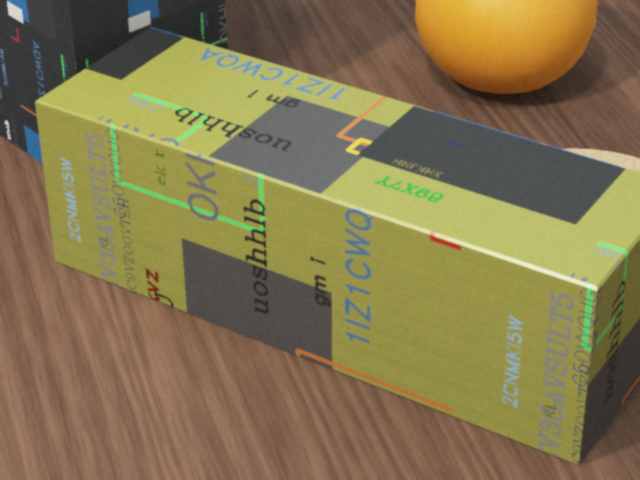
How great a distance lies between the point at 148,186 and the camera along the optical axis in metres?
0.548

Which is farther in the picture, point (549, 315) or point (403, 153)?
point (403, 153)

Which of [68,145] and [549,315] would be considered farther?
[68,145]

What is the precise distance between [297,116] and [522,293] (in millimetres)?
111

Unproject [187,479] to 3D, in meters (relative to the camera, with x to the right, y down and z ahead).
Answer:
(-0.041, 0.074, 0.501)

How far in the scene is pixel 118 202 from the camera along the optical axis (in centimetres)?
56.1

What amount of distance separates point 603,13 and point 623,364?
28.8 centimetres

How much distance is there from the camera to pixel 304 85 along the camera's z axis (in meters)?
0.565

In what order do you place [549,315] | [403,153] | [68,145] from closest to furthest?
[549,315] → [403,153] → [68,145]

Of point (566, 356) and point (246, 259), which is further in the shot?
point (246, 259)

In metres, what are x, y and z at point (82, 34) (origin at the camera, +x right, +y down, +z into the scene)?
(-0.087, -0.075, 0.596)

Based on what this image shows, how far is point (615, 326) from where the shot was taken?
0.492m

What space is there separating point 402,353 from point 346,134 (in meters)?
0.075

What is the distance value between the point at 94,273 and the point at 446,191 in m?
0.148

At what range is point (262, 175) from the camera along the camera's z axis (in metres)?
0.517

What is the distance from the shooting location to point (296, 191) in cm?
51.1

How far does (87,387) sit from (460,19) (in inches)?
8.93

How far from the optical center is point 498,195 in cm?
50.5

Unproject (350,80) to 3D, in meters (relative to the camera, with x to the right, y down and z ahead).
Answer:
(0.013, -0.070, 0.708)

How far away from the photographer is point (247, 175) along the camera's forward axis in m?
0.520

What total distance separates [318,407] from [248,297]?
0.047 metres

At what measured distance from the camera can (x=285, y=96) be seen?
55.8 cm

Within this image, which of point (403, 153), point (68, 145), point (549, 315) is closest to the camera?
point (549, 315)
